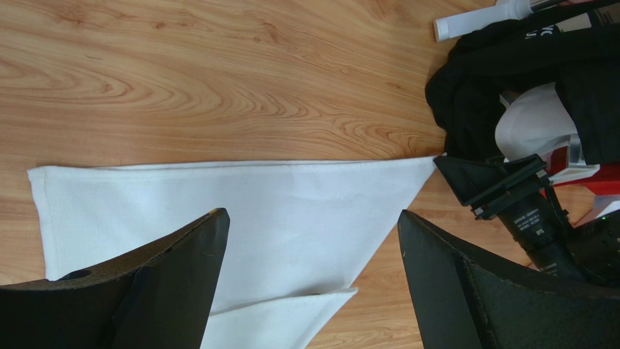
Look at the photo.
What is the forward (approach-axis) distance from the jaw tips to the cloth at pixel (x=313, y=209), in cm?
14.2 centimeters from the fingertips.
